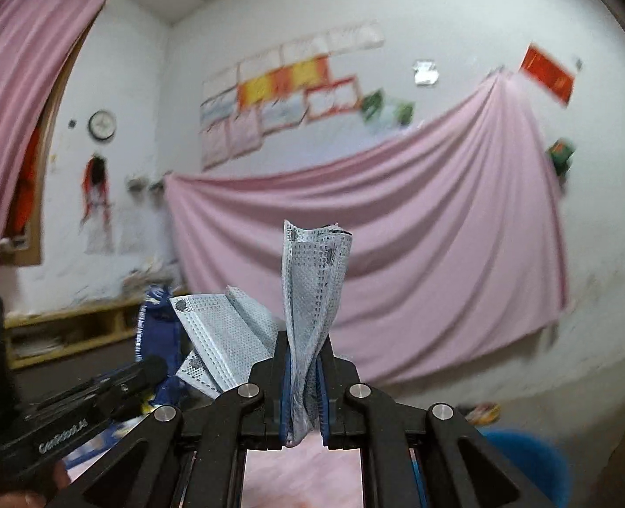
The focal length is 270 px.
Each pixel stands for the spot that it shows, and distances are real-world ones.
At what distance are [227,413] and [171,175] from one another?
1.555 meters

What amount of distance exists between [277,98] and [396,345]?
1.300 m

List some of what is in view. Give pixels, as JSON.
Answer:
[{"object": "grey face mask", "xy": [315, 278]}, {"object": "blue wrapper", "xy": [160, 322]}, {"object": "blue bin", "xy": [527, 467]}]

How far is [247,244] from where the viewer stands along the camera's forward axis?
120.4 centimetres

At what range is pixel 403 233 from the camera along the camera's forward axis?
1011mm

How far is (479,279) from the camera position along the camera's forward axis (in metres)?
0.892

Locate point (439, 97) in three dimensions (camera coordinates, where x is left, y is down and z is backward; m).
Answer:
(-0.590, -0.721, -0.985)

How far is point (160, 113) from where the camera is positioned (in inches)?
59.54

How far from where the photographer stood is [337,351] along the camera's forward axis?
105.7cm

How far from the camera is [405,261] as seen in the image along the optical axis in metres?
1.017

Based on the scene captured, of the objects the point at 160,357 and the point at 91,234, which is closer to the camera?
the point at 160,357

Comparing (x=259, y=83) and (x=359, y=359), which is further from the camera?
(x=259, y=83)

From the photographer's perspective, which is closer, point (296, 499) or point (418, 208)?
point (296, 499)

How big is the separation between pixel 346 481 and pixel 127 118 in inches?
77.42

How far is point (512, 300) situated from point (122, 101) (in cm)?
234.2

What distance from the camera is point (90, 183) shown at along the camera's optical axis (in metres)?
1.027

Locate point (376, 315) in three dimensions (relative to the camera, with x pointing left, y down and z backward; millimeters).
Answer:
(-258, 242, -1038)

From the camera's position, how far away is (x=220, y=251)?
123.3 centimetres
